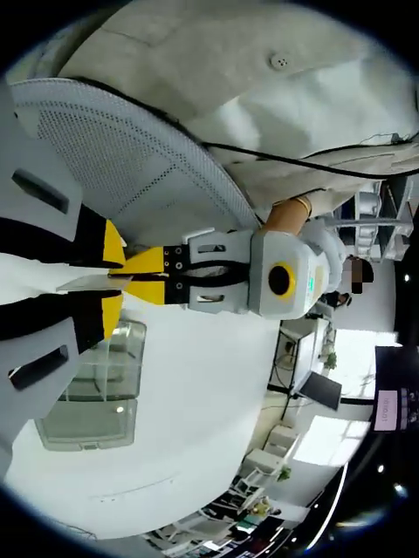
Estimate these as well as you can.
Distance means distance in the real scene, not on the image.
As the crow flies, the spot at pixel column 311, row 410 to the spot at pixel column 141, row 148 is 5.054 m.
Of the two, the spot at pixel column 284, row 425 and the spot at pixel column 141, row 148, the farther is the spot at pixel column 284, row 425.
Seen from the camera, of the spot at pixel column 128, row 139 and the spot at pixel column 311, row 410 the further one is the spot at pixel column 311, row 410.
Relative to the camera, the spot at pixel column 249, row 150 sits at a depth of 0.161 m.
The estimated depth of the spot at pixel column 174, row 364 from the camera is 0.321 m.
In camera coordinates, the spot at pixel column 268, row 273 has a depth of 0.144 m.
